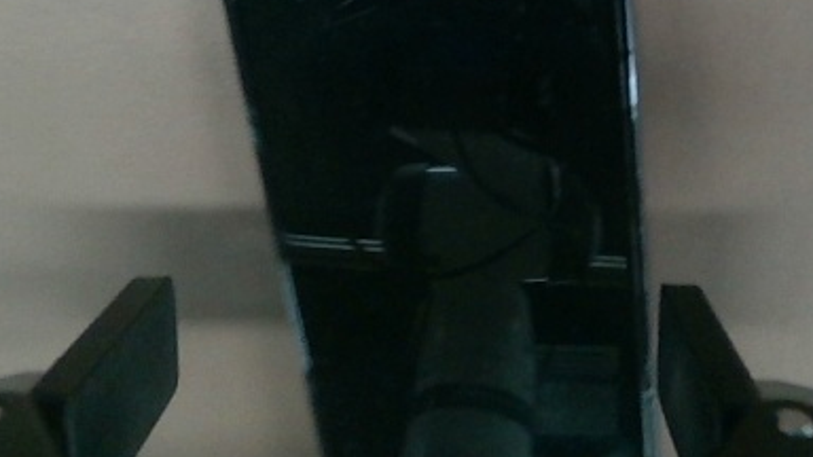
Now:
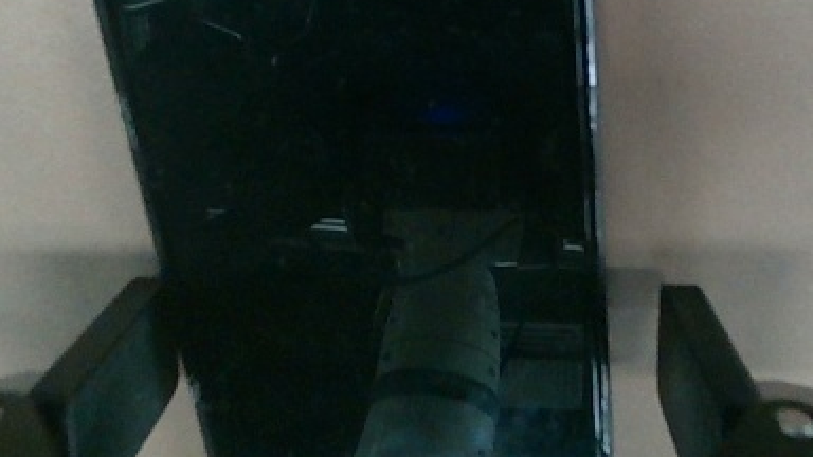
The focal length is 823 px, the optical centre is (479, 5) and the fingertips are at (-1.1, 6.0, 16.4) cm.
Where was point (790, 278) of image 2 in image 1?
[790, 243]
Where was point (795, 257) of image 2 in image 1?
[795, 226]
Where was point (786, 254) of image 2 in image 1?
[787, 224]
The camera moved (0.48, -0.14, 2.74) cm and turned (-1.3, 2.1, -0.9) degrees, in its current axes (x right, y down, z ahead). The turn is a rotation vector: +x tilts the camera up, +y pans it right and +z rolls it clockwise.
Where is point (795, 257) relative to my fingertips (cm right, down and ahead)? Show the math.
Match in image 1: (795, 226)
Lens distortion: small
Corrected for the turn = (795, 226) rotated by (1.3, -2.1, 0.9) degrees = (756, 208)
Parallax in y = 208 - 257 = -49 px
Pixels from centre = 208 - 5 = 203 px
Depth = (focal length * move down - pixels from centre * move ahead) / parallax = (823 * (-0.14) - 203 * 2.74) / (-49) = (-115.22 - 556.22) / (-49) = -671.44 / (-49) = 13.7 cm
Right of the camera = (x - centre x) * depth / focal length = (795 - 479) * 13.7 / 823 = 5.3 cm
Down from the camera = (y - centre y) * depth / focal length = (257 - 5) * 13.7 / 823 = 4.2 cm
Offset = (right, down, depth) - fingertips = (5.3, 4.2, 13.7) - (-1.1, 6.0, 16.4) = (6.4, -1.8, -2.7) cm
Is that point where the fingertips would close? no
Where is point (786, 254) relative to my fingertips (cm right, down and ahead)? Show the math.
Match in image 1: (787, 224)
Lens distortion: small
Corrected for the turn = (787, 224) rotated by (1.3, -2.1, 0.9) degrees = (748, 206)
Parallax in y = 206 - 254 = -48 px
Pixels from centre = 206 - 5 = 201 px
Depth = (focal length * move down - pixels from centre * move ahead) / parallax = (823 * (-0.14) - 201 * 2.74) / (-48) = (-115.22 - 550.74) / (-48) = -665.96 / (-48) = 13.9 cm
Right of the camera = (x - centre x) * depth / focal length = (786 - 479) * 13.9 / 823 = 5.2 cm
Down from the camera = (y - centre y) * depth / focal length = (254 - 5) * 13.9 / 823 = 4.2 cm
Offset = (right, down, depth) - fingertips = (5.2, 4.2, 13.9) - (-1.1, 6.0, 16.4) = (6.3, -1.8, -2.5) cm
Is that point where the fingertips would close? no
